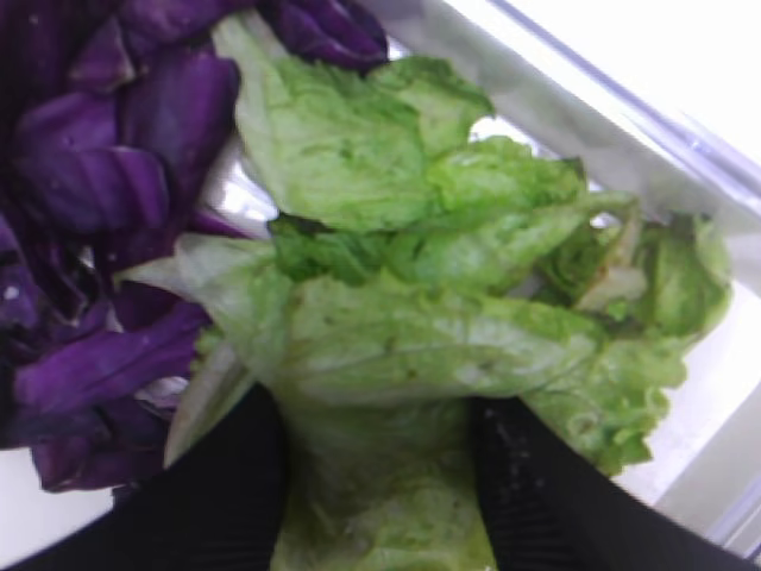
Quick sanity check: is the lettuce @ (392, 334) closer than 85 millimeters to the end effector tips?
yes
